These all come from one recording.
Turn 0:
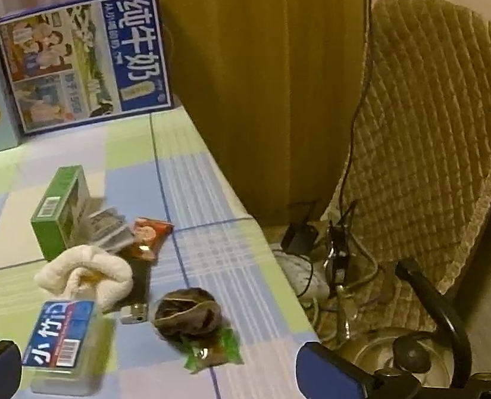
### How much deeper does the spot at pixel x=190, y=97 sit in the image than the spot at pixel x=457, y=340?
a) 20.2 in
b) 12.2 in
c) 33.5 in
a

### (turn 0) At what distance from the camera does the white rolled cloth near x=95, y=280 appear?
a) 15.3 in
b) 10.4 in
a

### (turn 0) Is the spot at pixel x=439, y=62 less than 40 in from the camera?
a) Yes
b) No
a

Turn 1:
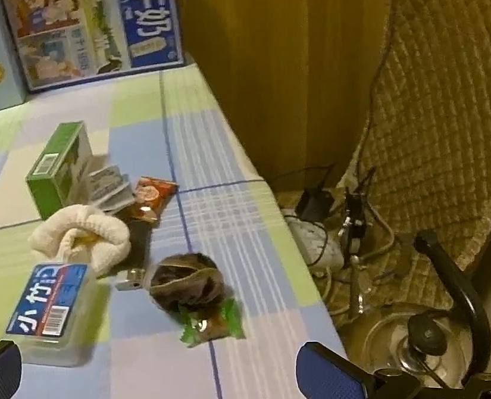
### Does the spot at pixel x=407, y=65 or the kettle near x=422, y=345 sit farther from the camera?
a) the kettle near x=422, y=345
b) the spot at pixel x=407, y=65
b

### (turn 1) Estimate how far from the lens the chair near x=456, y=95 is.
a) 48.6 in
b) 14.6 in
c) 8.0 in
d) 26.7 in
d

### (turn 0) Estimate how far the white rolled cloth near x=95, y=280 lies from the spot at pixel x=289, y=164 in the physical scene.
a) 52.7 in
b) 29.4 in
b

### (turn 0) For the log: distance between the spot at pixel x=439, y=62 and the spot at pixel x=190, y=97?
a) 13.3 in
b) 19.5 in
b

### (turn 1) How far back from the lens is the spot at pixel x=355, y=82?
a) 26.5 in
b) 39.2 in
b

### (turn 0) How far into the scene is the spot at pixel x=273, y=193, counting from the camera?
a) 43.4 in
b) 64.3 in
a

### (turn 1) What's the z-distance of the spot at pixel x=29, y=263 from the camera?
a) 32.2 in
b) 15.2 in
b

